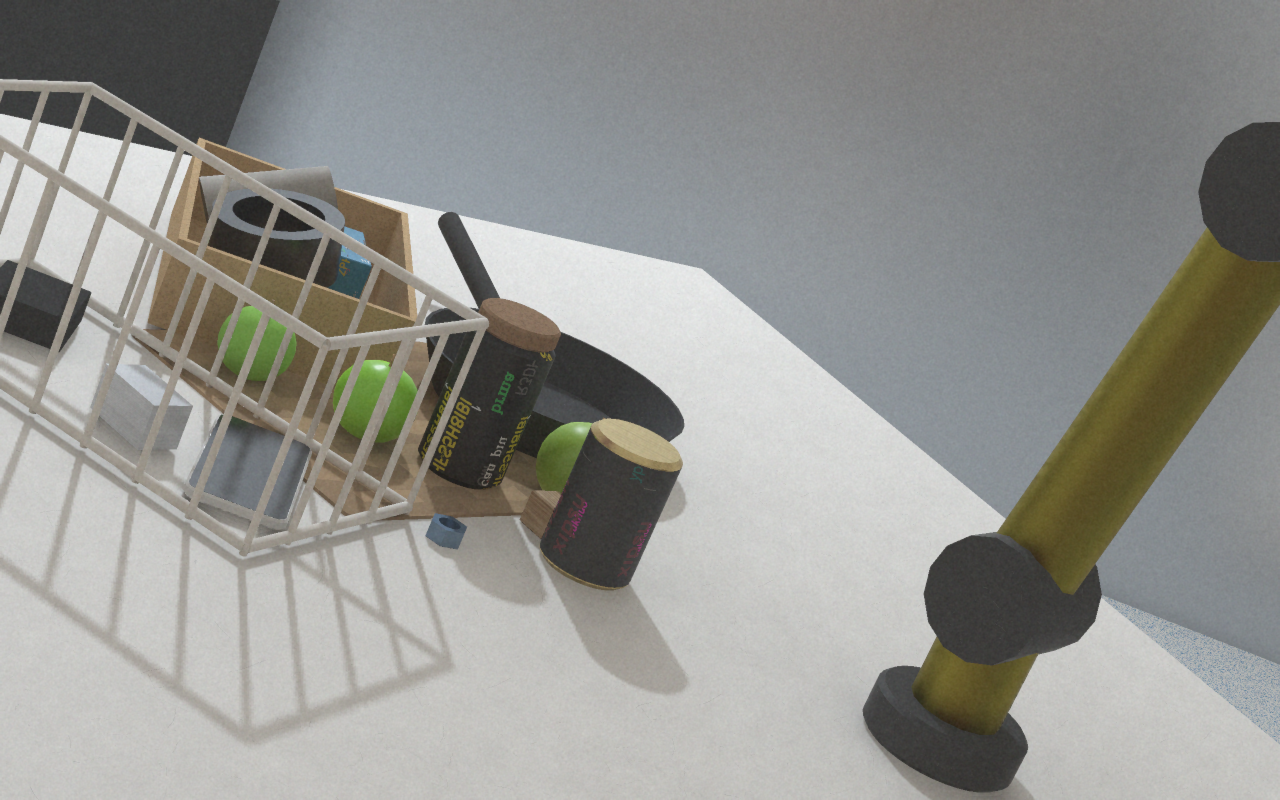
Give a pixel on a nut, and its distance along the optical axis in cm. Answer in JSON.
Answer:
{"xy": [446, 531], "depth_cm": 171.0}

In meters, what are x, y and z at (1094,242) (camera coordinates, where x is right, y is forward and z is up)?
(0.884, 4.609, 0.306)

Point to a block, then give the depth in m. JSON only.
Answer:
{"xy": [141, 407], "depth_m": 1.645}

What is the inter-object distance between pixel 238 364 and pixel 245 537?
0.299 metres

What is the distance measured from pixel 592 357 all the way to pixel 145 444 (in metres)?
0.624

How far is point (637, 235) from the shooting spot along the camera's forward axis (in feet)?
15.068

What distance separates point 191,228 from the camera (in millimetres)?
2125

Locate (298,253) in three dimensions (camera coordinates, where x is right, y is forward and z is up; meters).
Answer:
(-0.275, 1.906, 0.118)

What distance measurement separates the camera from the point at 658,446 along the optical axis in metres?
1.760

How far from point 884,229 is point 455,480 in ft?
9.406

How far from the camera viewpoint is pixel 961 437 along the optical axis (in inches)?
186.49

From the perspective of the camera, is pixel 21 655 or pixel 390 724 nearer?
pixel 21 655

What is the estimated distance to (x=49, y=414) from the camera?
1.623 metres

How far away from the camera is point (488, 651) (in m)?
1.586

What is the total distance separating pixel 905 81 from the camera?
177.20 inches

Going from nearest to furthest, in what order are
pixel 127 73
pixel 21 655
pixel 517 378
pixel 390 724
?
pixel 21 655 < pixel 390 724 < pixel 517 378 < pixel 127 73

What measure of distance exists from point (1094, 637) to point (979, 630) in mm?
487

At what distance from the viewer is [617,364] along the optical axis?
2.132 metres

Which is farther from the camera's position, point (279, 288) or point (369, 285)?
point (279, 288)
